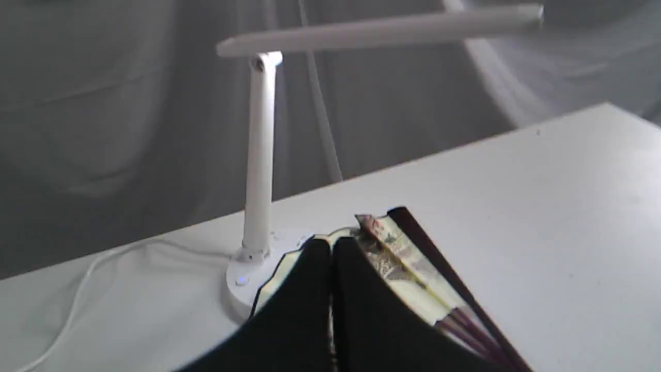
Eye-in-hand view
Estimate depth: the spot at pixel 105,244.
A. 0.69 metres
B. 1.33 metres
B
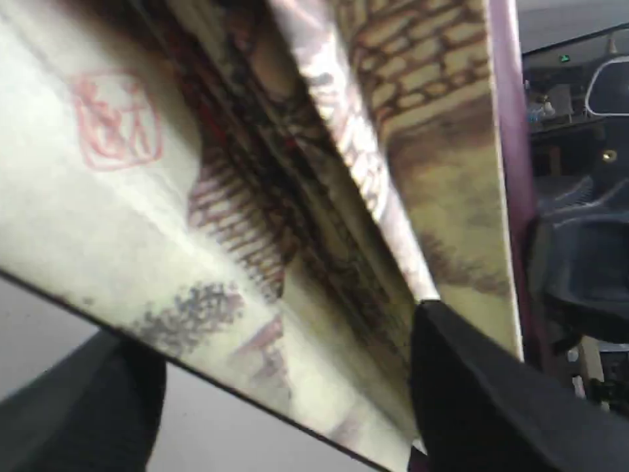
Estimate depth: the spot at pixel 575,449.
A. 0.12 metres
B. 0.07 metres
B
